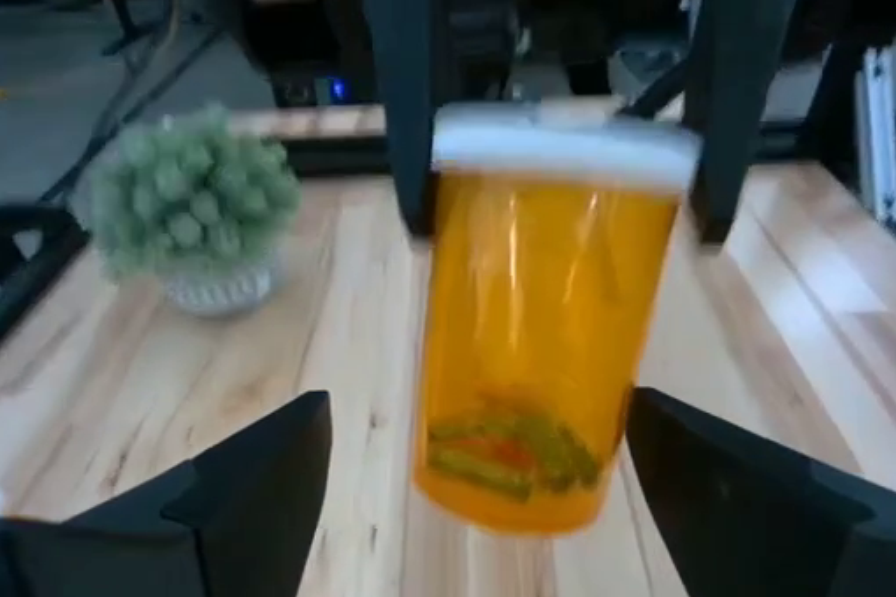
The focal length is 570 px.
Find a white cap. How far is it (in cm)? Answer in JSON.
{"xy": [636, 153], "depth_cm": 8.3}
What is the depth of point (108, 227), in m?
0.380
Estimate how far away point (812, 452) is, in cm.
32.9
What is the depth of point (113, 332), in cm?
44.3
